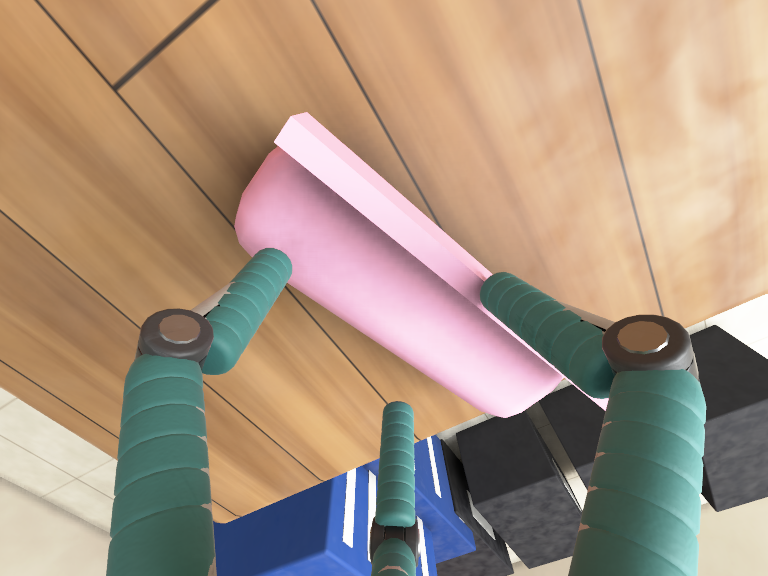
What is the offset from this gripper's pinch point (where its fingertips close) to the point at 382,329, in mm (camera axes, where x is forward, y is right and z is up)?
(25, -6, -3)

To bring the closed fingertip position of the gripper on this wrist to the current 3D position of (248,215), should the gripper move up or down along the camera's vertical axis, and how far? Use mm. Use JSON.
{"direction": "up", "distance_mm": 43}

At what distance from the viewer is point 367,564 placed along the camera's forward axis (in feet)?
2.610

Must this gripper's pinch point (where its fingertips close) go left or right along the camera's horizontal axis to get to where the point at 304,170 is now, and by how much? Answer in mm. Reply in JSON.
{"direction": "left", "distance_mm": 33}

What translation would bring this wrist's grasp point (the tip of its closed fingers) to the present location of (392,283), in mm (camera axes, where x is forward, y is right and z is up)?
(12, -2, 18)

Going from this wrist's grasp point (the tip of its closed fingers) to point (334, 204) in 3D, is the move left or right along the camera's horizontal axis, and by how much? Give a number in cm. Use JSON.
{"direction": "left", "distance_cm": 2.3}

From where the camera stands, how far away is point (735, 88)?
0.156m

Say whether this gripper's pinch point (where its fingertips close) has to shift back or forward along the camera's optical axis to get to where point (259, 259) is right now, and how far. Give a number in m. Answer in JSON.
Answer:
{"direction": "back", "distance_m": 0.018}

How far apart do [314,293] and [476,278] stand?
0.222 ft

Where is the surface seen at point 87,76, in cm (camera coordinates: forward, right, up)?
(14.6, -12.4, 8.9)

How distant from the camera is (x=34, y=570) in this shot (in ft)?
4.831

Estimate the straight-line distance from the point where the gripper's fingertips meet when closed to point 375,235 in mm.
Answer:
37

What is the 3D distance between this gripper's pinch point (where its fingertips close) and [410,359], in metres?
0.042

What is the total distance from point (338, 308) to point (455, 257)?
61 millimetres

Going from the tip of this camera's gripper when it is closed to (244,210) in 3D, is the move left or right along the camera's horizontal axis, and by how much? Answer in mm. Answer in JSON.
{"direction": "left", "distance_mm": 58}

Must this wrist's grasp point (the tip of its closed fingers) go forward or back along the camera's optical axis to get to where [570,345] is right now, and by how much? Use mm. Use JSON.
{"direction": "back", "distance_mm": 53}

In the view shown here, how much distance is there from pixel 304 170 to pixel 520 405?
15.1cm

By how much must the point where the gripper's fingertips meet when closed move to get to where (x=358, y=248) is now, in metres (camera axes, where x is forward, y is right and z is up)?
(0.005, -0.015, 0.031)

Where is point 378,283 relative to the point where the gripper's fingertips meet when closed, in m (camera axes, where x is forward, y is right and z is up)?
(0.012, -0.007, 0.018)

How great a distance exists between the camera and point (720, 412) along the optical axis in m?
1.028
